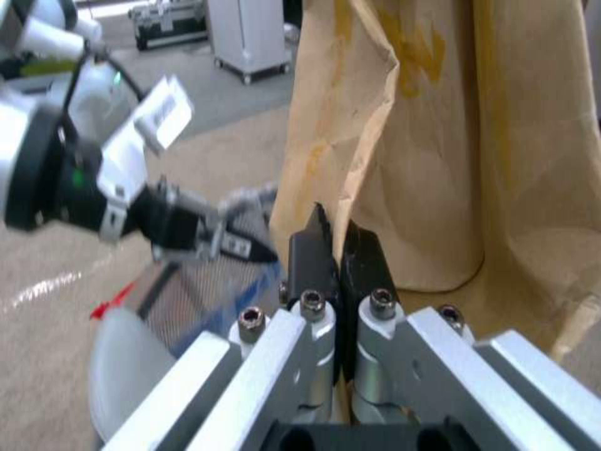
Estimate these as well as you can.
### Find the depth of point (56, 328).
Roughly 60.0 centimetres.

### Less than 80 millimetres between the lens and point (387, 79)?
No.

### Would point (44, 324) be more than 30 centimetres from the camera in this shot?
Yes.

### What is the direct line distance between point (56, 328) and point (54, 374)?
Best guess: 10.3 centimetres.

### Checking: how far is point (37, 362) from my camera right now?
Depth: 54.2 centimetres.

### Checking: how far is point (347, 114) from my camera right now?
The camera is 13.6 centimetres from point (347, 114).

